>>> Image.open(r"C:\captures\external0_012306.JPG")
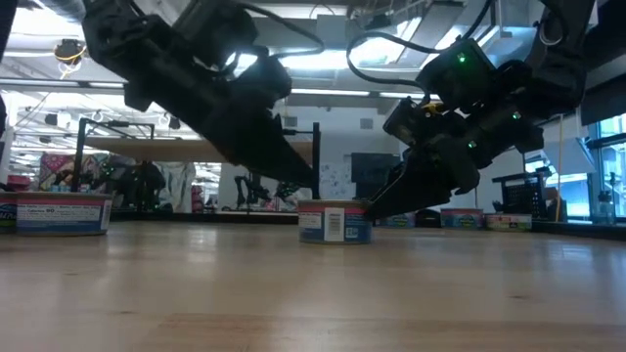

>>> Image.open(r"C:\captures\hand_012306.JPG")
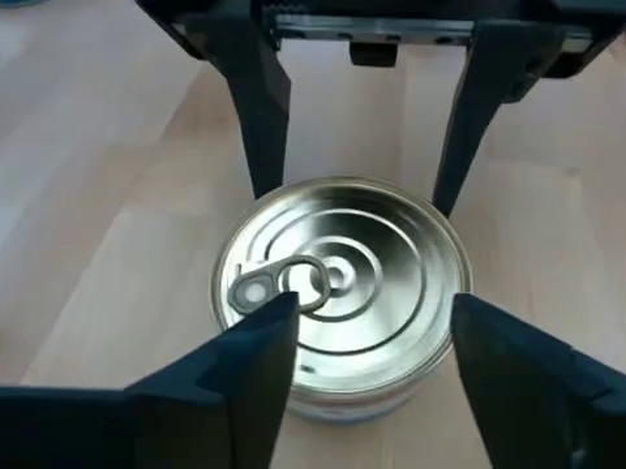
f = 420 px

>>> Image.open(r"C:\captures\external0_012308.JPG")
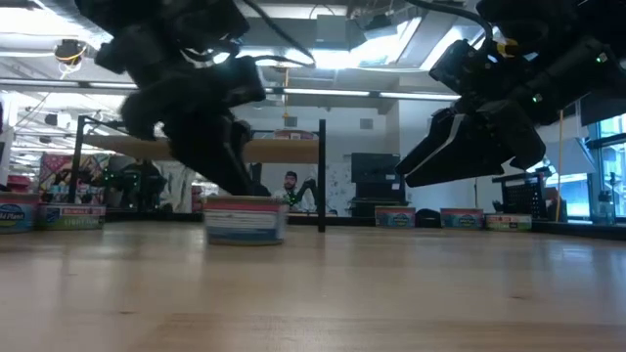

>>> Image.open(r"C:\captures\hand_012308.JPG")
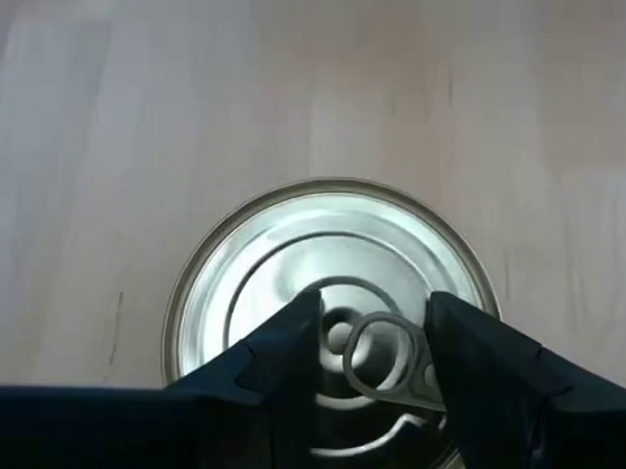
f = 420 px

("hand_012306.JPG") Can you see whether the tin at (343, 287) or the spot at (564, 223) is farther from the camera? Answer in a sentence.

Between the tin at (343, 287) and the spot at (564, 223), the greater distance from the camera belongs to the spot at (564, 223).

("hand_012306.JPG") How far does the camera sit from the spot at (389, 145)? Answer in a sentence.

Measured from the camera, the spot at (389, 145) is 0.231 m away.

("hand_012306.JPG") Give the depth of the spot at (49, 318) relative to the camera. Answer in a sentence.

The spot at (49, 318) sits 0.181 m from the camera.

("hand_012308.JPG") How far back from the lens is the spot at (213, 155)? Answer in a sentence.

The depth at the spot at (213, 155) is 0.150 m.

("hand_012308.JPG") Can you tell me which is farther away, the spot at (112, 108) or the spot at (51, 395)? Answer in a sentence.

Between the spot at (112, 108) and the spot at (51, 395), the object deeper in the scene is the spot at (112, 108).

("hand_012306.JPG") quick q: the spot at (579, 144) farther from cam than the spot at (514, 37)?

Yep

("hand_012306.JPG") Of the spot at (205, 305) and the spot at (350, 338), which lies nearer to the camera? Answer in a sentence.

Weighing the spot at (205, 305) against the spot at (350, 338) for camera distance, the nearer is the spot at (350, 338).

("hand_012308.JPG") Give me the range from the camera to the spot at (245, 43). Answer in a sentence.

The spot at (245, 43) lies at roughly 0.161 m from the camera.

